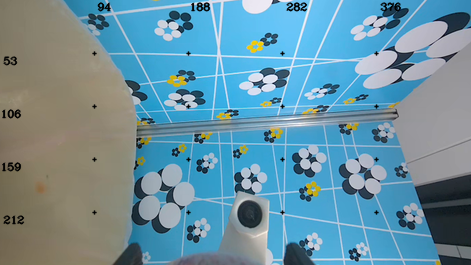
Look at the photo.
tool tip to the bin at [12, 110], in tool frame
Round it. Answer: I'd say 18cm left, 0cm up and 13cm forward.
